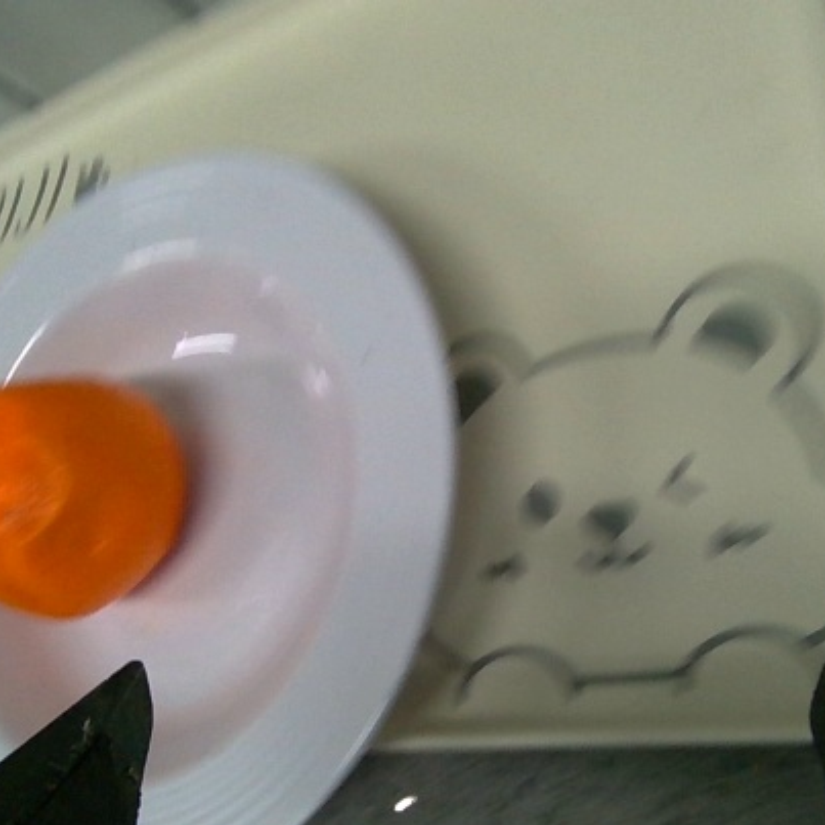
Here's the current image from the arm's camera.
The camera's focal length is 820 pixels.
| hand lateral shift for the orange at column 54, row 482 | Left by 10.2 centimetres. |
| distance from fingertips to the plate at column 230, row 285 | 19.9 centimetres. |
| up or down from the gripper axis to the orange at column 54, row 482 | Down. |
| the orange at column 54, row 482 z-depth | 22.2 centimetres. |
